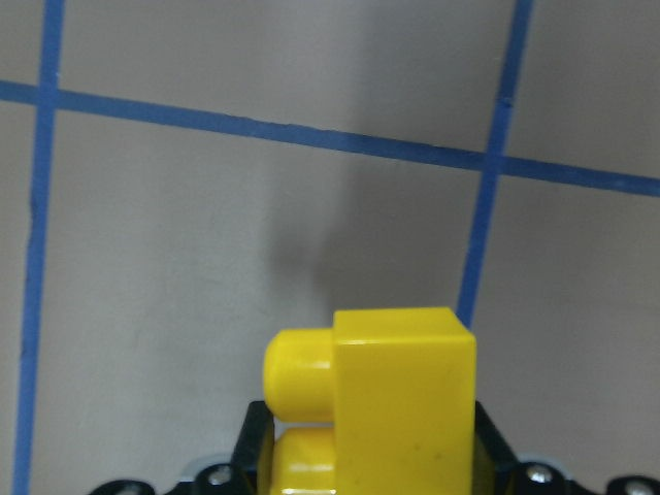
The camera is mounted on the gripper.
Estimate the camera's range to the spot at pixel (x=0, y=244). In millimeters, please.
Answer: roughly 255 mm
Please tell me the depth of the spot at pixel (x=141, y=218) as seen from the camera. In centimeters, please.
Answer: roughly 25.6 cm
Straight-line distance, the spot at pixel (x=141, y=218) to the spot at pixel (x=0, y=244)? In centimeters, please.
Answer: roughly 7.7 cm
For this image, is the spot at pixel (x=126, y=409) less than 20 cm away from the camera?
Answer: no
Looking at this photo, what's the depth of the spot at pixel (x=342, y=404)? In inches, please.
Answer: roughly 5.1 in
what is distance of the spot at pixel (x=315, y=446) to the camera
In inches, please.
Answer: roughly 5.5 in
